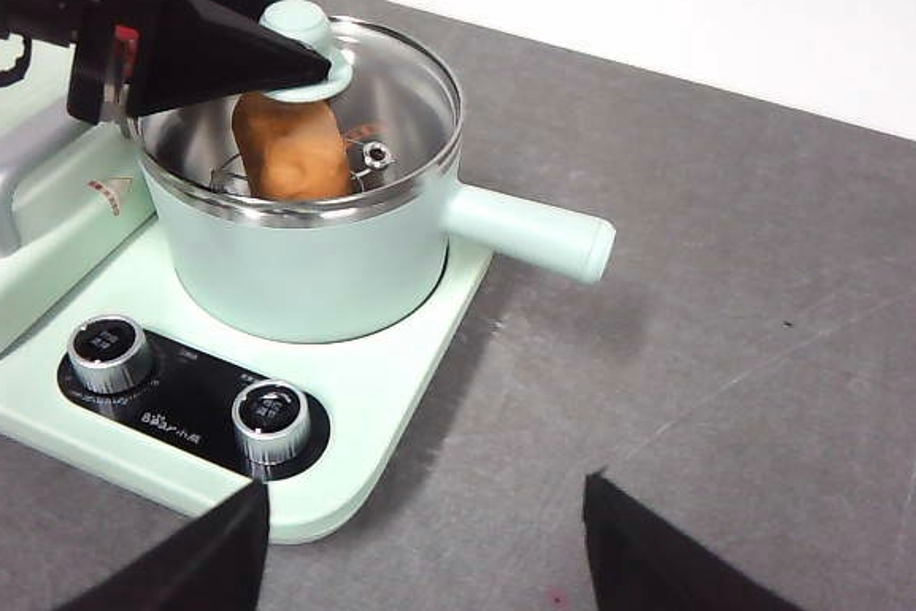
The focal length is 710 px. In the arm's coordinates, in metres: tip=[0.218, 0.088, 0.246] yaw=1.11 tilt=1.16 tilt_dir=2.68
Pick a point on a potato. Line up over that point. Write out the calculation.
Potato: pixel (289, 145)
Spot straight below the gripper: below the picture
Gap right in the picture ≈ -0.066 m
Gap up in the picture ≈ 0.240 m
Picture right, in the arm's axes = (cos(yaw), sin(yaw)) = (cos(1.11), sin(1.11)) = (0.445, 0.896)
Picture up, in the arm's axes = (-sin(yaw), cos(yaw)) = (-0.896, 0.445)
Move = gap right · picture right + gap up · picture up = -0.066 · (0.445, 0.896) + 0.240 · (-0.896, 0.445) = (-0.244, 0.048) m
New position = tip + move = (0.218, 0.088) + (-0.244, 0.048) = (-0.026, 0.136) m
Length of the move = √((-0.244)² + 0.048²) = 0.249 m
Lined up to begin with (within 0.02 m)? 0.249 ≥ 0.02, so no
